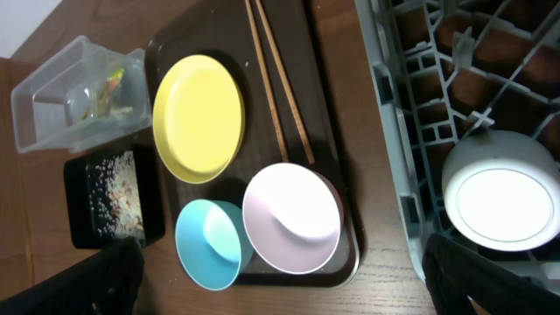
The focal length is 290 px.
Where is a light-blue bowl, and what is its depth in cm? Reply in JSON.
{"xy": [214, 248], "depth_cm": 42.5}
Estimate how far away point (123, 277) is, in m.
0.085
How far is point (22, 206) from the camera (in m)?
0.845
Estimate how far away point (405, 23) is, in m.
0.270
